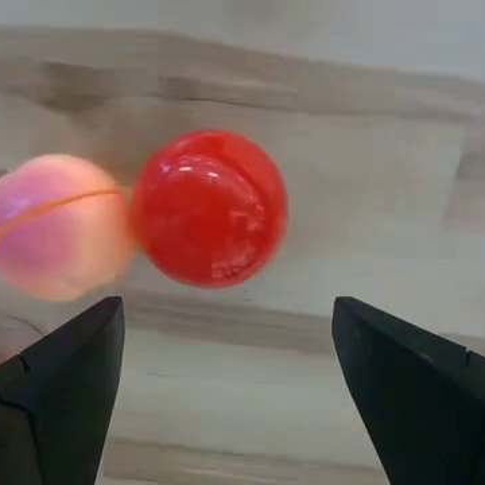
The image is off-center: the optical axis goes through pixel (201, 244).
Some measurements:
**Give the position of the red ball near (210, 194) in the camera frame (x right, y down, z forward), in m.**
(0.004, -0.015, 0.137)

